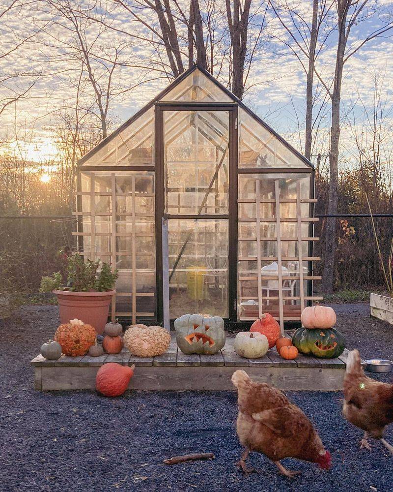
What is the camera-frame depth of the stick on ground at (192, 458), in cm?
262.7
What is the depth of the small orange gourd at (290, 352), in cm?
389.1
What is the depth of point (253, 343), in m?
3.87
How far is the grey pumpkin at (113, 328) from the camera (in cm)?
408.2
